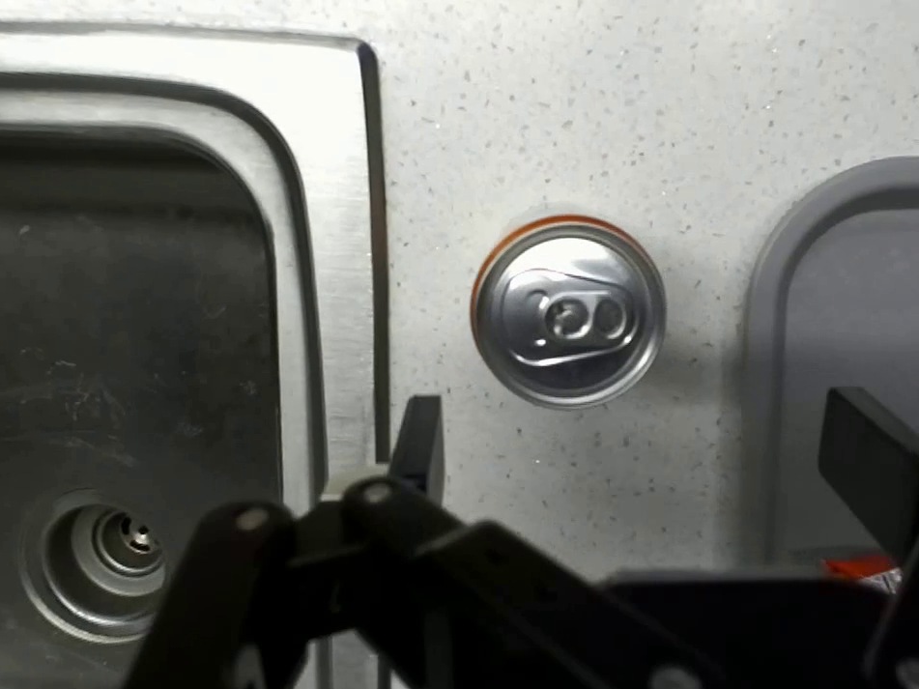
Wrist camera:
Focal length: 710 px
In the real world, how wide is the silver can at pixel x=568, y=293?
~0.056 m.

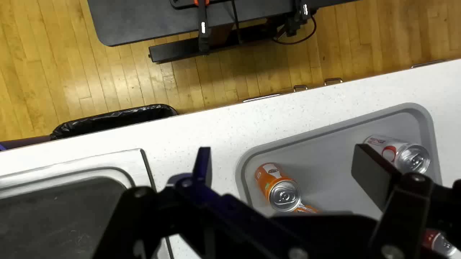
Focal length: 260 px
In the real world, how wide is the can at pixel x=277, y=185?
~0.051 m.

